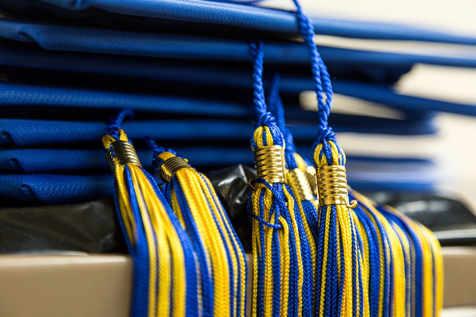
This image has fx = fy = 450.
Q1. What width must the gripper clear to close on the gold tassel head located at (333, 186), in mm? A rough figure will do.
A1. 12 mm

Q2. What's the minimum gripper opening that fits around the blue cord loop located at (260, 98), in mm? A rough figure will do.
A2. 5 mm

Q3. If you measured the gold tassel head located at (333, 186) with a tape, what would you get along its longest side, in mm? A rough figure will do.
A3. 19 mm

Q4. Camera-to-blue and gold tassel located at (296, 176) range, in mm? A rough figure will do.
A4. 196 mm

